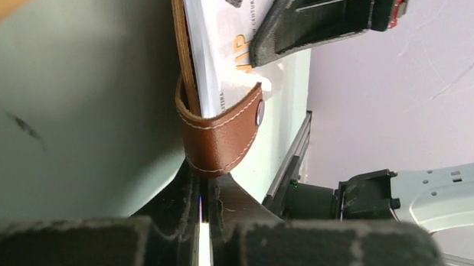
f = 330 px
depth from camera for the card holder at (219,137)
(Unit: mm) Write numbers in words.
one hundred three millimetres
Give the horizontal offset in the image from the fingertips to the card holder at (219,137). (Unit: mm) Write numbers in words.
five millimetres to the right
